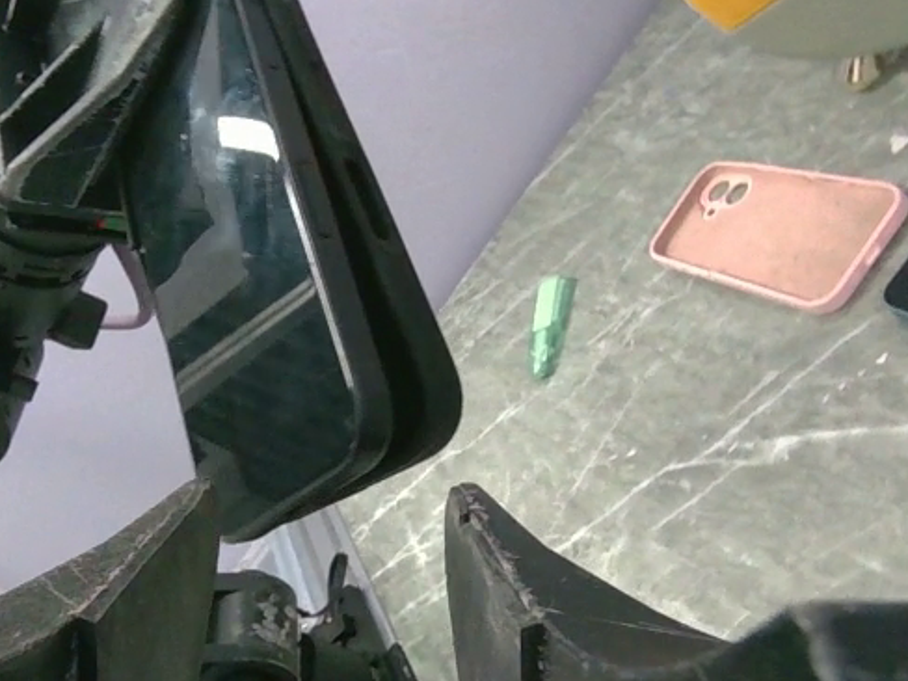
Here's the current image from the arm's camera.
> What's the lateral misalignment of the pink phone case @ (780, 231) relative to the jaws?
right 24.7 cm
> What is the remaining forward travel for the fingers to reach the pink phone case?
29.4 cm
